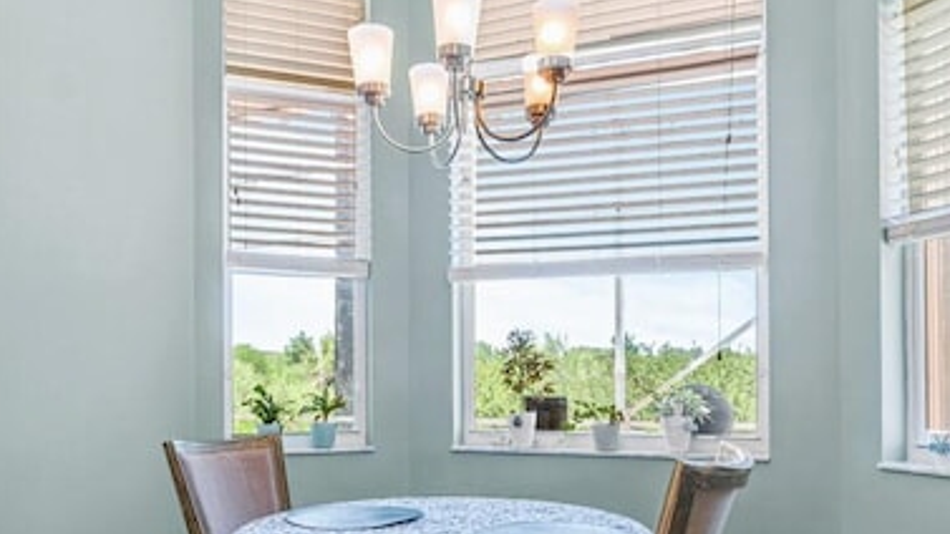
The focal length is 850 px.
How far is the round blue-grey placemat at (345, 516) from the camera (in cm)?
227.2
